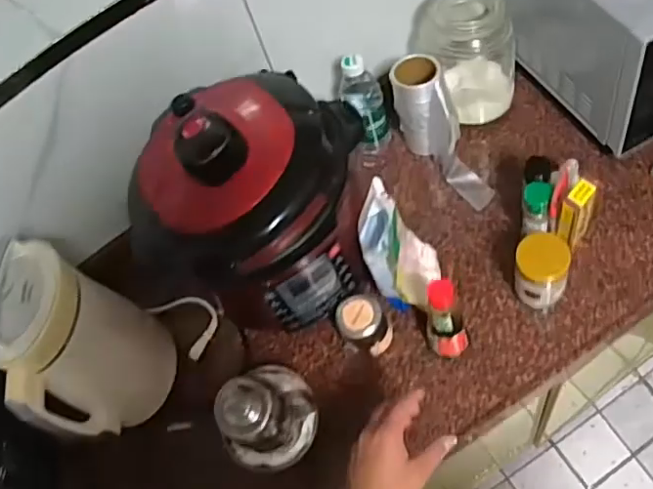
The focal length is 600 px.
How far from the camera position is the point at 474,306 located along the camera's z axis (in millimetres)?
791

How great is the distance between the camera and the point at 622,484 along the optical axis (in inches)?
49.14

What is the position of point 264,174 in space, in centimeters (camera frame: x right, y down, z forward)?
(-6.8, -7.5, 64.1)

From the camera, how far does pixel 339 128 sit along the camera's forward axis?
70.5cm

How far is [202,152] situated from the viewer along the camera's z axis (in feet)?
2.11

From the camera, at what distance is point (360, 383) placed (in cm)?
79.4

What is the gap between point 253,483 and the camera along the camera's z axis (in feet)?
3.76

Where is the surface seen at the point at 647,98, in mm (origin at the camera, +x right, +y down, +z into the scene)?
(477, -234, 807)

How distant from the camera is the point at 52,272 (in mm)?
649

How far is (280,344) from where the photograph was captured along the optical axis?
827 millimetres

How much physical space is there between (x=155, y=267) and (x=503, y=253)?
47.3cm

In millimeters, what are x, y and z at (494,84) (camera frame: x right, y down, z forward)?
(251, -253, 891)

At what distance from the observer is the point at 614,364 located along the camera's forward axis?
133.9cm
